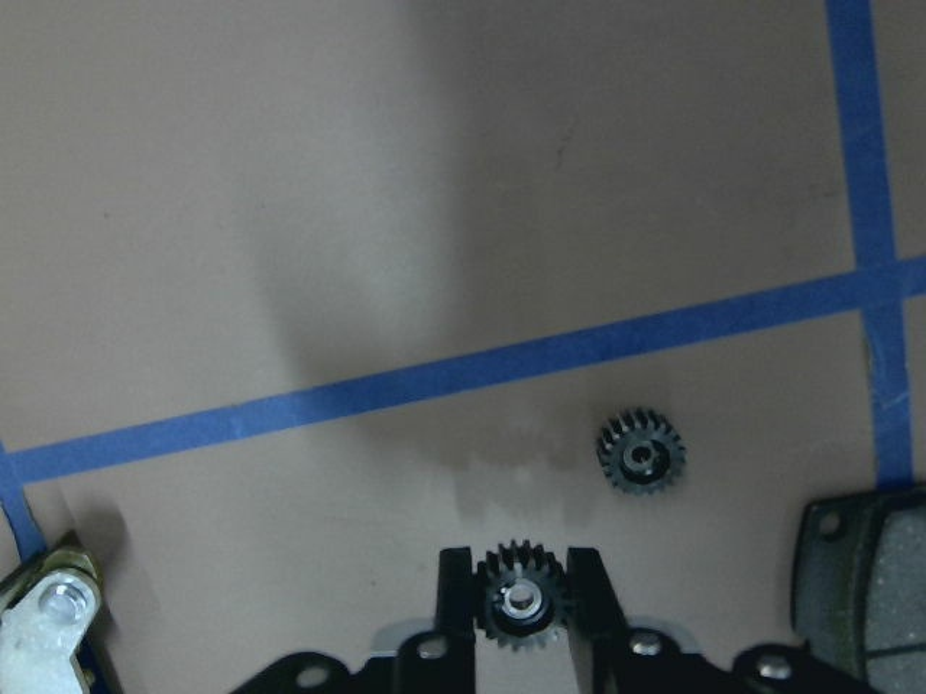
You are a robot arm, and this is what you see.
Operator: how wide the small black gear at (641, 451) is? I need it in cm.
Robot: 2.1
